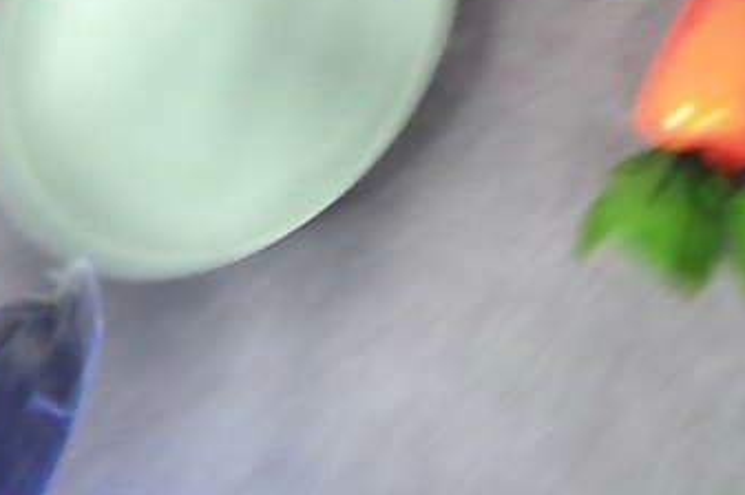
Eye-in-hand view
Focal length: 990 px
> If air were blown at the carrot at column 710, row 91 from the photo's middle outward, which way would the carrot be pushed, left or right?
right
> In standard image coordinates, is the x value of the carrot less than half the image width?
no
> Would the green plate at column 219, row 14 have to move rightward in the picture to reach its centre?
yes
